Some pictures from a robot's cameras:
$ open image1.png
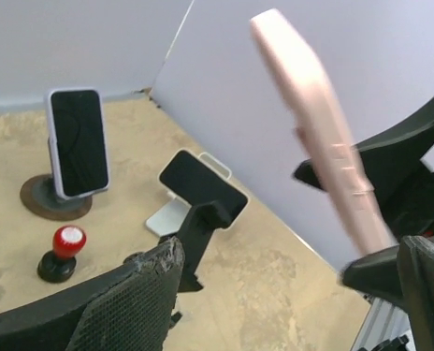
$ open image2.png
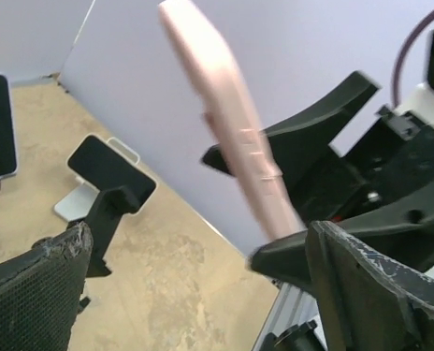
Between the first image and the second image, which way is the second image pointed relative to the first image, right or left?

right

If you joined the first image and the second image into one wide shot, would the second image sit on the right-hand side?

yes

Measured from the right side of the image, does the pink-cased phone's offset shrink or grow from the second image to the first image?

shrink

